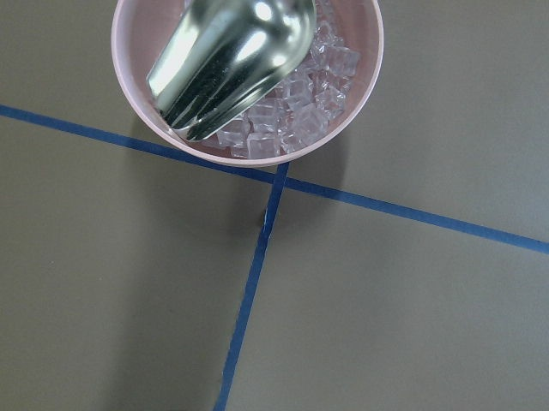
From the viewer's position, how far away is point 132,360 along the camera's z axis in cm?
34.7

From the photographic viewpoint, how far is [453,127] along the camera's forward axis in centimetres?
38.4

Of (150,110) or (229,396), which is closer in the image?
(150,110)

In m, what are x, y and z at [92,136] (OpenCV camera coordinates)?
(-0.174, -0.064, 0.377)

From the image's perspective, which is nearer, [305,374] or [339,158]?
[305,374]

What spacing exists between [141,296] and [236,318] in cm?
8.7

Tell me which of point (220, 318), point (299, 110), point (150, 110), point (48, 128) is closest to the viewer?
point (150, 110)

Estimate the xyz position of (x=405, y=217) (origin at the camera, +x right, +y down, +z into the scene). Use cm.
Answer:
(12.1, 1.2, 37.0)

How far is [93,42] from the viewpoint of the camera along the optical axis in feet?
1.280

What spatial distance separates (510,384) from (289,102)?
31.5 cm

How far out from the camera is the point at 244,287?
1.175 feet

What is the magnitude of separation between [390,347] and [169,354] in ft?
0.642

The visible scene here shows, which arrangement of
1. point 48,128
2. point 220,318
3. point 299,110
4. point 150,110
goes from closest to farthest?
point 150,110
point 299,110
point 220,318
point 48,128

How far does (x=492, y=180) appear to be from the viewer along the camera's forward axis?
0.377m

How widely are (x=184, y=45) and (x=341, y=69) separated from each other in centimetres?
13.1

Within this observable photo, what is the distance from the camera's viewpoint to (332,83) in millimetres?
337

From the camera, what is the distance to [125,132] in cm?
37.7

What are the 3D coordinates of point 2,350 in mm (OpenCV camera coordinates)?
(-240, 129, 346)

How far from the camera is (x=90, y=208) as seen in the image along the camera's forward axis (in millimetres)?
366

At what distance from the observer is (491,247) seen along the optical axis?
36.7cm

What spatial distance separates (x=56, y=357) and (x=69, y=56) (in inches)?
11.14

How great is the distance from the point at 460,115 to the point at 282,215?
7.85 inches

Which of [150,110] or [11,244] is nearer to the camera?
[150,110]
